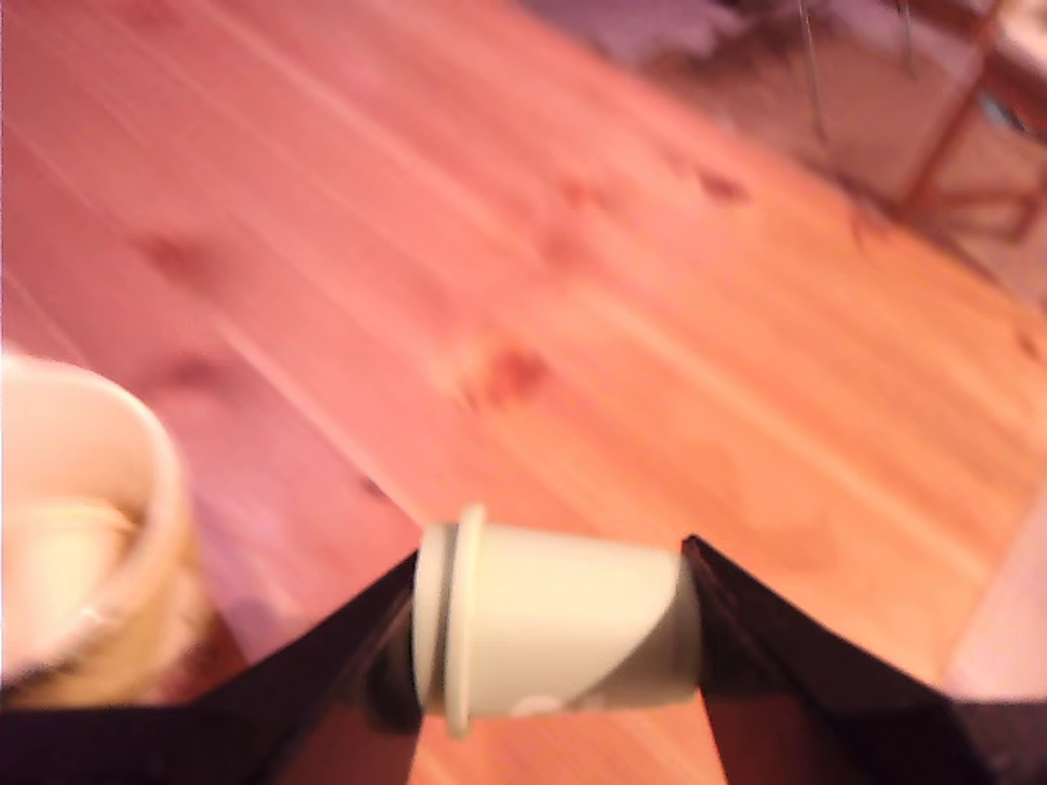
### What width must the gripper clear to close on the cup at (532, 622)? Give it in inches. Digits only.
1.1

